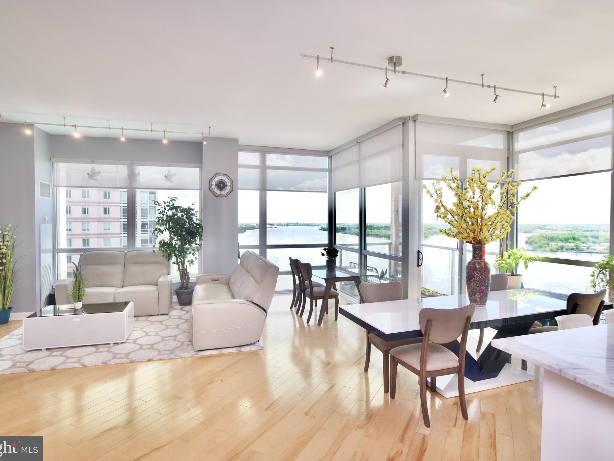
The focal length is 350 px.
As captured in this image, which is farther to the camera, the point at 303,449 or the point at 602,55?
the point at 602,55

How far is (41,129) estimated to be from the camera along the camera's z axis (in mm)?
5372

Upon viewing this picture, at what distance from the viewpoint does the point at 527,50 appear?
109 inches

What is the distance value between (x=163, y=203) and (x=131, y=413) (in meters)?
4.04

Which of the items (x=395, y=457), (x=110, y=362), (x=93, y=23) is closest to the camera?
(x=395, y=457)

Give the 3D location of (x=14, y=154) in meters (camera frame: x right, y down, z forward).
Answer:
(-4.17, -1.08, 5.05)

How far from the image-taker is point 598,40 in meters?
2.59

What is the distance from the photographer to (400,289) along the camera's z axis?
3243 mm

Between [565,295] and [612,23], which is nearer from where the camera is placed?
[612,23]

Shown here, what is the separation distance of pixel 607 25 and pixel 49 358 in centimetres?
563

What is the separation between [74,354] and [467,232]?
4.11 metres

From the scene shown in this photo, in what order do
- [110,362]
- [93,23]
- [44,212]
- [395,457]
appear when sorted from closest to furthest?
[395,457], [93,23], [110,362], [44,212]

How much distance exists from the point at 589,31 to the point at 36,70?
15.0 ft

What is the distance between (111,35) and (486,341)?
4611 millimetres

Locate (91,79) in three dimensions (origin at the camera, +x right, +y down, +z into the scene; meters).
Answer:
(-2.08, -1.46, 3.41)

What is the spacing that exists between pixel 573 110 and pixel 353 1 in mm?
3484

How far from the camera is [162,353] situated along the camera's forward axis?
3.74 meters

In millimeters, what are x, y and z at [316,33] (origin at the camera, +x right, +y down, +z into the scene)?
(73, -1445, 2556)

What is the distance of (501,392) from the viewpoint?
2.83 meters

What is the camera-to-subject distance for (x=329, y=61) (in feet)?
9.65

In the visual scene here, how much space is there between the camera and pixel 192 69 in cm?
320

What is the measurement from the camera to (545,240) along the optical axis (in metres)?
4.55

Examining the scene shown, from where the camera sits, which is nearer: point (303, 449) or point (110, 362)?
point (303, 449)
